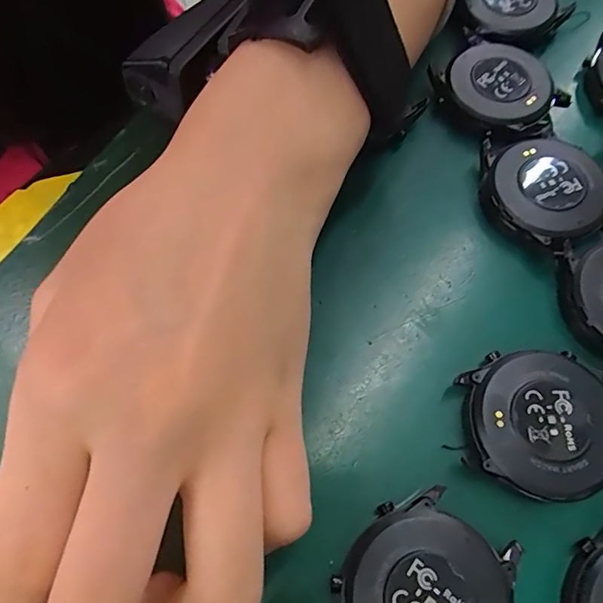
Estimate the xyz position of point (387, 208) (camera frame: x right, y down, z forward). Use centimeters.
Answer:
(4.0, -4.3, 22.3)

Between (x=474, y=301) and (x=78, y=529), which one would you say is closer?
(x=78, y=529)

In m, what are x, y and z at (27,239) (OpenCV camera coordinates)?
(-0.104, -0.024, 0.185)

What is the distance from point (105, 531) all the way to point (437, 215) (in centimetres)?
16.7

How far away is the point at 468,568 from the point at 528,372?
6.0cm

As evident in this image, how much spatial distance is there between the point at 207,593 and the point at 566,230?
0.16m

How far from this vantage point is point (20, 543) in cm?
9.9

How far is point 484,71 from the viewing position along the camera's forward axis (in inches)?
7.91

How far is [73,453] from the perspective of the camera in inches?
3.89

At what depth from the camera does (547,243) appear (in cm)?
17.1

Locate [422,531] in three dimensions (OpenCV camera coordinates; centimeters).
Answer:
(3.4, 6.4, 13.5)

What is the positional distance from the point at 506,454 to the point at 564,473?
16mm

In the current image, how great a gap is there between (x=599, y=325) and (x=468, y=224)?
62mm

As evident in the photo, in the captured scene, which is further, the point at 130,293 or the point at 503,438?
the point at 503,438

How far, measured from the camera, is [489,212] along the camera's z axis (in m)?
0.19

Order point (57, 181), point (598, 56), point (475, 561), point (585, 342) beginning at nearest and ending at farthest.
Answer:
point (475, 561), point (585, 342), point (57, 181), point (598, 56)

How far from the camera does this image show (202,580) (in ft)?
0.33

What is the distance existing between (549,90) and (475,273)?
8.1 centimetres

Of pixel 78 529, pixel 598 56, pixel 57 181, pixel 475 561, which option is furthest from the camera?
pixel 598 56

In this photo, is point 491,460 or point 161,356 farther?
point 491,460

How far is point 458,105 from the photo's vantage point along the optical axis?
7.84 inches

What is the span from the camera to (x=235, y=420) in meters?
0.11

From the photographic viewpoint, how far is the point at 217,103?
14.0 centimetres
